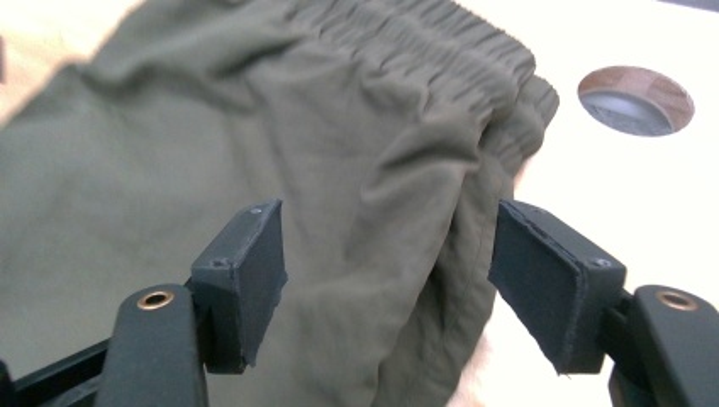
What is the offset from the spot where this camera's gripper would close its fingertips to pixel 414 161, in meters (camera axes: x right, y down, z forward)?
(0.010, -0.021, 0.013)

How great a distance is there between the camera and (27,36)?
0.272 meters

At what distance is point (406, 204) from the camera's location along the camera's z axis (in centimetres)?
11.7

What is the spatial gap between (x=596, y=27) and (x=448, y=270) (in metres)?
0.184

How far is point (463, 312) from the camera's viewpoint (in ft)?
0.352

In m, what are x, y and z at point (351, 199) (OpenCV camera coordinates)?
(-0.002, -0.001, 0.131)

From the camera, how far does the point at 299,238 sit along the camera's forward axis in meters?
0.129

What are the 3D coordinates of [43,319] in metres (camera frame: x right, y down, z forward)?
(-0.109, 0.040, 0.127)

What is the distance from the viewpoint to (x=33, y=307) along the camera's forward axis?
129 millimetres

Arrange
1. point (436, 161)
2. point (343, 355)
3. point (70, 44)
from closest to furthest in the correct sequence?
1. point (343, 355)
2. point (436, 161)
3. point (70, 44)

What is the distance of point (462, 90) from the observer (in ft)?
0.456

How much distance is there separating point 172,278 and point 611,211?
0.563 feet

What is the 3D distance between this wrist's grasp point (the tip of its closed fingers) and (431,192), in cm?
1.7

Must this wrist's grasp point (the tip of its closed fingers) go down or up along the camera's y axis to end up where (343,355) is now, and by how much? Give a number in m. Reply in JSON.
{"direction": "down", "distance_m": 0.035}

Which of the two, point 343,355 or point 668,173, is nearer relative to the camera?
point 343,355

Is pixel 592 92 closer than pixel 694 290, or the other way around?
pixel 694 290

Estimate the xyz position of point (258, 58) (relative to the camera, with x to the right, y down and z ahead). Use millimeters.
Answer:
(-46, -67, 170)

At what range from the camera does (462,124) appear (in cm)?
12.6

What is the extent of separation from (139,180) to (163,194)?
0.046 feet

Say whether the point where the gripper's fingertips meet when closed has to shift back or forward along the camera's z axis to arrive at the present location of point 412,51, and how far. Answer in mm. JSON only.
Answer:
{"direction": "forward", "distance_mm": 45}

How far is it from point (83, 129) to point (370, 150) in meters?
0.128

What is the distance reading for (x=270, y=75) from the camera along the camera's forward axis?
6.53 inches

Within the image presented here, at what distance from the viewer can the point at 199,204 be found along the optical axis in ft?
0.482

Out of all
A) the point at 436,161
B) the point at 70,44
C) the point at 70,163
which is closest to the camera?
the point at 436,161

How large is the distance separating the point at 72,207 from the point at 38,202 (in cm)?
1.3

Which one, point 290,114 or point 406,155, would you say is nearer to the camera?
point 406,155

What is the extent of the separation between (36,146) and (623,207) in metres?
0.243
